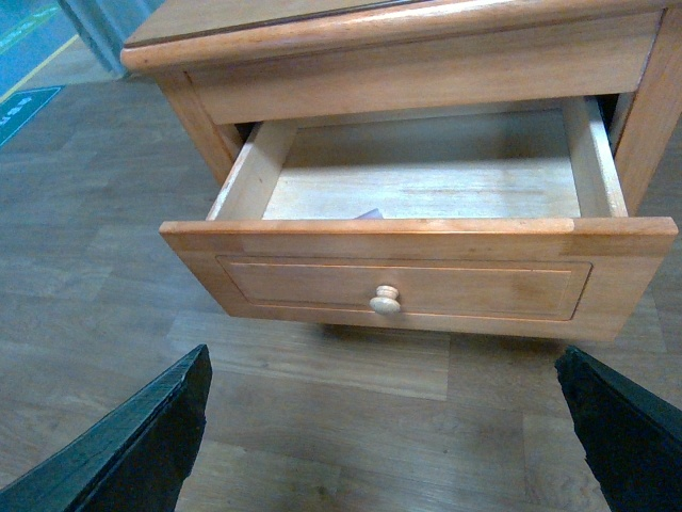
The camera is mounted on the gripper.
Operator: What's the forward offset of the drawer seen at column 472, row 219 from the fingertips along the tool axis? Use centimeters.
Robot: About 18.9 centimeters.
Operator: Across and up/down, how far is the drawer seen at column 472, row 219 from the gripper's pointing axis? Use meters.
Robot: The gripper should go 0.081 meters right and 0.050 meters down.
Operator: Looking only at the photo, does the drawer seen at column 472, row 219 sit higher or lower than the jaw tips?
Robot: In the photo, the drawer seen at column 472, row 219 appears higher than the jaw tips.
